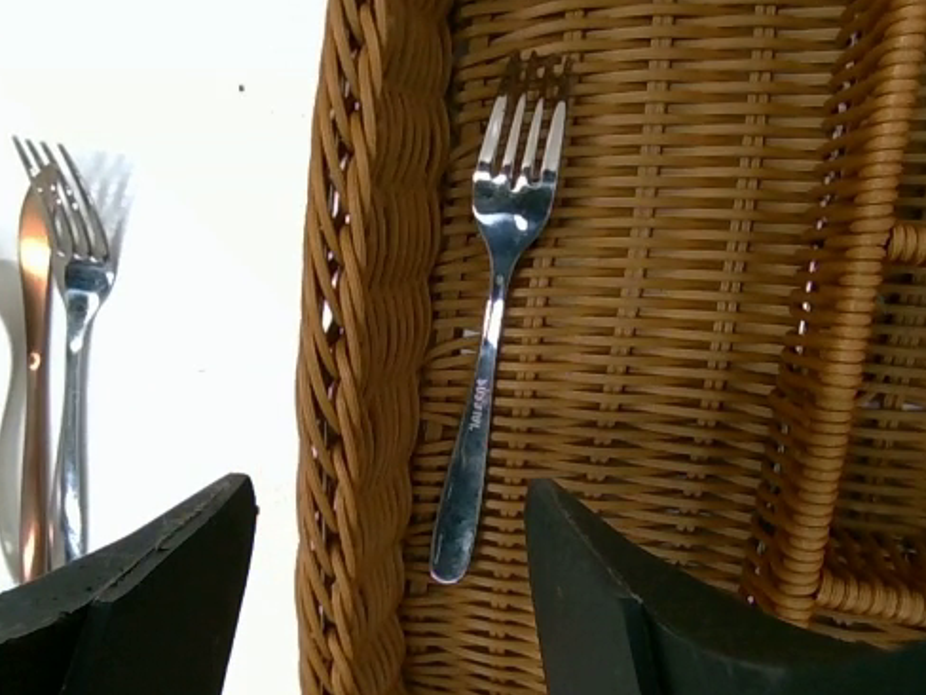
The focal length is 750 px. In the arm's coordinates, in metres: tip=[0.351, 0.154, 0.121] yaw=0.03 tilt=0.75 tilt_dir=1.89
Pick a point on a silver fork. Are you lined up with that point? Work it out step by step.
Silver fork: pixel (84, 274)
Spot straight below the gripper: (473, 414)
Error right in the image ≈ -0.149 m
Error up in the image ≈ 0.043 m
Image right, in the arm's axes = (cos(yaw), sin(yaw)) = (cos(0.03), sin(0.03)) = (1.000, 0.030)
Image up, in the arm's axes = (-sin(yaw), cos(yaw)) = (-0.030, 1.000)
Move = error right × image right + error up × image up = -0.149 × (1.000, 0.030) + 0.043 × (-0.030, 1.000) = (-0.150, 0.039) m
Goal = tip + move = (0.351, 0.154) + (-0.150, 0.039) = (0.201, 0.193) m
Distance to move = √((-0.150)² + 0.039²) = 0.155 m
Lined up (within 0.02 m)? 0.155 ≥ 0.02, so no
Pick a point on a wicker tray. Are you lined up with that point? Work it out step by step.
Wicker tray: pixel (754, 354)
Spot straight below the gripper: (473, 414)
Error right in the image ≈ 0.083 m
Error up in the image ≈ 0.022 m
Image right, in the arm's axes = (cos(yaw), sin(yaw)) = (cos(0.03), sin(0.03)) = (1.000, 0.030)
Image up, in the arm's axes = (-sin(yaw), cos(yaw)) = (-0.030, 1.000)
Move = error right × image right + error up × image up = 0.083 × (1.000, 0.030) + 0.022 × (-0.030, 1.000) = (0.082, 0.024) m
Goal = tip + move = (0.351, 0.154) + (0.082, 0.024) = (0.433, 0.178) m
Distance to move = √(0.082² + 0.024²) = 0.085 m
Lined up (within 0.02 m)? 0.085 ≥ 0.02, so no
